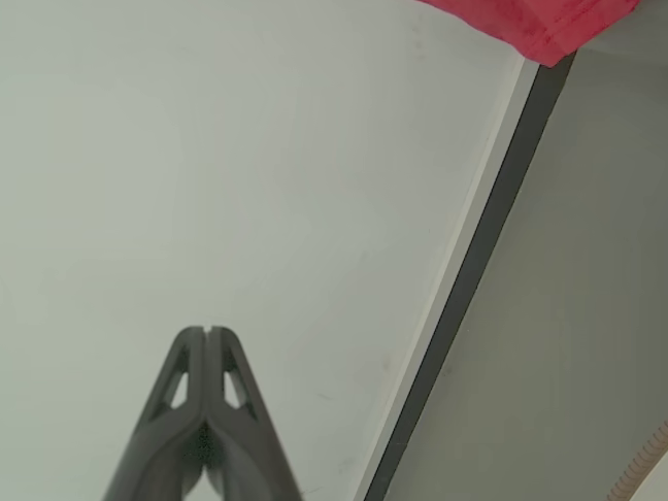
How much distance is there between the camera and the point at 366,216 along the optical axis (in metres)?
0.758

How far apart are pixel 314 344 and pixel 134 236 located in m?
0.344

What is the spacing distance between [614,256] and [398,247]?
265mm

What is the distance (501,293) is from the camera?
0.810m

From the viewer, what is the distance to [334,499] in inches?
40.95

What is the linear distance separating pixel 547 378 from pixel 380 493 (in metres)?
0.505

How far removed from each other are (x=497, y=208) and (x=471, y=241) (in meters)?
0.056

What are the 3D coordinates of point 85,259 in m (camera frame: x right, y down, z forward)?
(-0.347, 0.008, 0.665)

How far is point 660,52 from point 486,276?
21.72 inches

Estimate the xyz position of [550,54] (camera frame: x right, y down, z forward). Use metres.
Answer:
(0.120, -0.111, 0.334)

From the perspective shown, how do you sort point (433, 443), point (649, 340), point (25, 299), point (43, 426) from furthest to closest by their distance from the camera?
1. point (433, 443)
2. point (43, 426)
3. point (25, 299)
4. point (649, 340)

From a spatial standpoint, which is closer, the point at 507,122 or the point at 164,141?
the point at 164,141

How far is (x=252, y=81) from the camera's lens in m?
0.630

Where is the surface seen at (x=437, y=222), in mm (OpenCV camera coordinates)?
(144, -39, 793)

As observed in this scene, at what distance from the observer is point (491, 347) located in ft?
2.678

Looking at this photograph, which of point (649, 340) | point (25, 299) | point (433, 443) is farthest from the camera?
point (433, 443)

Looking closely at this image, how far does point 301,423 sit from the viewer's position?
915mm

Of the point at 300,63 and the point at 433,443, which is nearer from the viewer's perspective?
the point at 300,63

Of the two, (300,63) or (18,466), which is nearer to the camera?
(300,63)

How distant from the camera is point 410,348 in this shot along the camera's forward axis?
0.895 m

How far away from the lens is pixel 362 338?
85.8 cm

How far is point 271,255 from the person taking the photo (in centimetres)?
74.4

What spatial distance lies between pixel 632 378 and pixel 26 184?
73.8 centimetres
